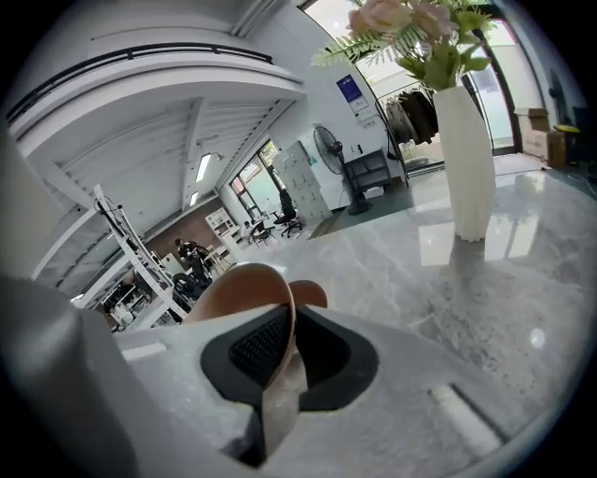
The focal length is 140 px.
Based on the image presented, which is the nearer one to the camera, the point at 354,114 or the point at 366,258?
the point at 366,258

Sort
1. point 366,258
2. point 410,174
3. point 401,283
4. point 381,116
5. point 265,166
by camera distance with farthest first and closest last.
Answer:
point 265,166
point 410,174
point 381,116
point 366,258
point 401,283

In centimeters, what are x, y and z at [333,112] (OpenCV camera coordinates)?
(73.3, -235.4, 213.1)

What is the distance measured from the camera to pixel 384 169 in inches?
84.57

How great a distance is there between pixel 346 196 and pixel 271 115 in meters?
2.569

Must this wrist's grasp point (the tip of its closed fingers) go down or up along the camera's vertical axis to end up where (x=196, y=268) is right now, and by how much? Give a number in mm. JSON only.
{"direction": "down", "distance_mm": 620}

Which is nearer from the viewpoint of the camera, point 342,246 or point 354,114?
point 342,246

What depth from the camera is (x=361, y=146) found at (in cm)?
225.8

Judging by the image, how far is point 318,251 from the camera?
367 mm

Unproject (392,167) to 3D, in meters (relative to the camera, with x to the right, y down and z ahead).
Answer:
(1.813, -1.282, 2.179)

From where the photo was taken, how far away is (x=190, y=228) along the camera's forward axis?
4.612 meters

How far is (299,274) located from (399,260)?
21.0 centimetres

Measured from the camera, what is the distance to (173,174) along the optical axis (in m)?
2.590

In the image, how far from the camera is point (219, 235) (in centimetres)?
498.3

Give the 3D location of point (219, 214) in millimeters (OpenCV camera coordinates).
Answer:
(-2875, -844, 5005)

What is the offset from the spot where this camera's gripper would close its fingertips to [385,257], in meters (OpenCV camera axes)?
(0.169, -0.016, 0.120)

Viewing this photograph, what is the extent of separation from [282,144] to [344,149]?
1563 millimetres

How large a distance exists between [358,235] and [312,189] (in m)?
2.821

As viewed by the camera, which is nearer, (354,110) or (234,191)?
(354,110)

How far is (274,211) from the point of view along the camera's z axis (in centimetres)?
440.2

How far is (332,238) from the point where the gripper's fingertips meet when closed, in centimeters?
30.4

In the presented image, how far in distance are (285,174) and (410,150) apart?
2657 millimetres

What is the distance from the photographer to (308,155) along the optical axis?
2.646m

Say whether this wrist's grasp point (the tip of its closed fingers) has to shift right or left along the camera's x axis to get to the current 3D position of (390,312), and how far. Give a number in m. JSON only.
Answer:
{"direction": "right", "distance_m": 0.129}

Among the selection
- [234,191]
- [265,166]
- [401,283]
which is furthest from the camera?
[234,191]

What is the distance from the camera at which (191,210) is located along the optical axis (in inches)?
183.46

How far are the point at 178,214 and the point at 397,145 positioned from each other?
677.4cm
